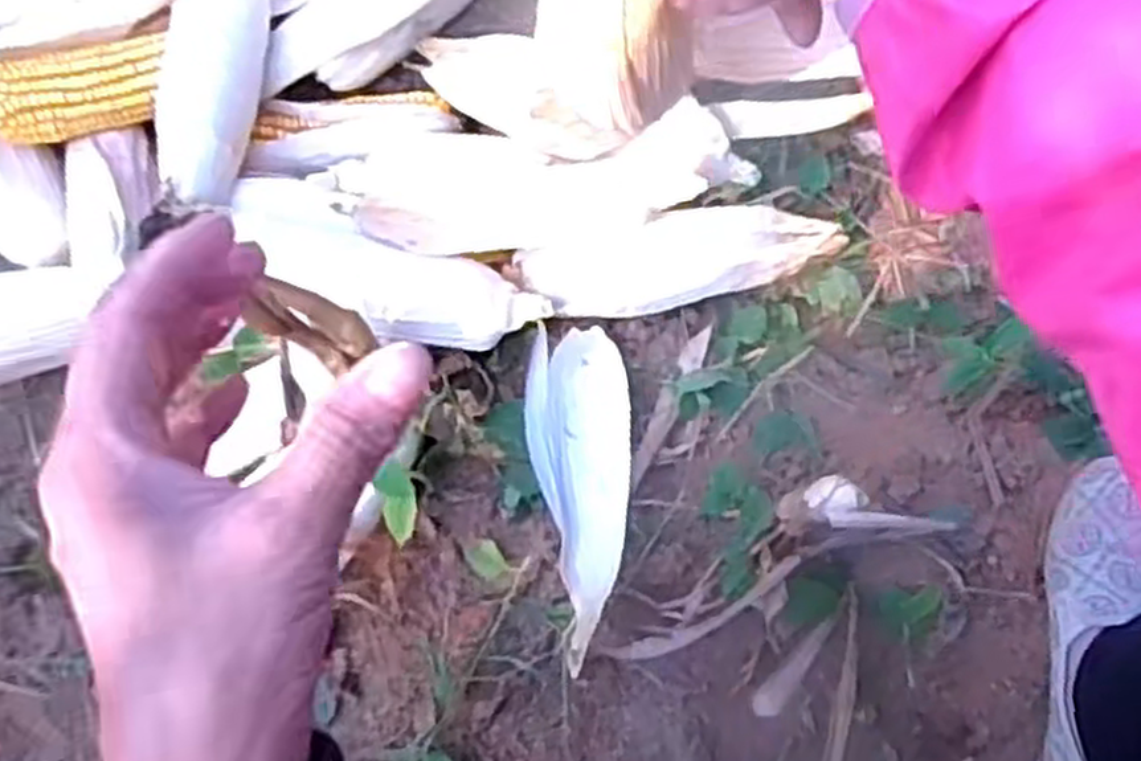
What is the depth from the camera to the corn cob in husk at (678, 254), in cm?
70.8
